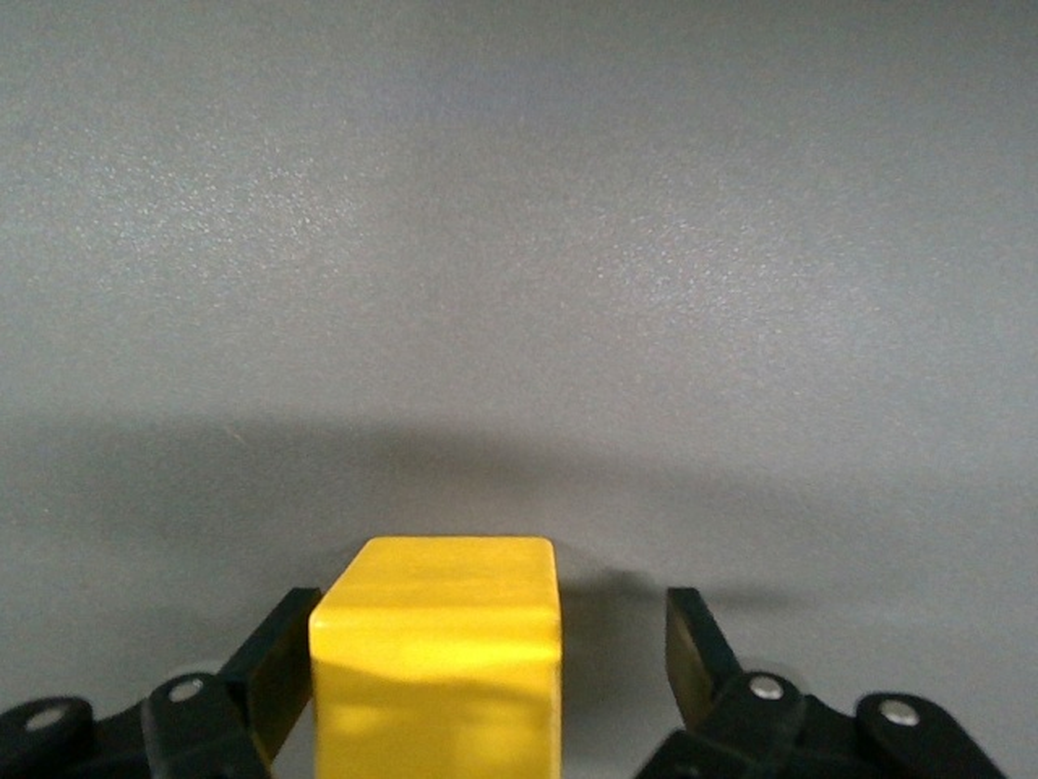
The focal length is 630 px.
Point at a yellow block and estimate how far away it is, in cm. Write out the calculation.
Location: (438, 632)
Endpoints: (312, 658), (560, 658)
Size in pixels = 560 - 312 = 248 px
Physical size ≈ 4.7 cm
Distance = focal length · physical size / size in pixels = 630 · 4.7 / 248 = 11.9 cm
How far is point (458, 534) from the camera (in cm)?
17.1
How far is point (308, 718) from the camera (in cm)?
17.3
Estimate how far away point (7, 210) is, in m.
0.16
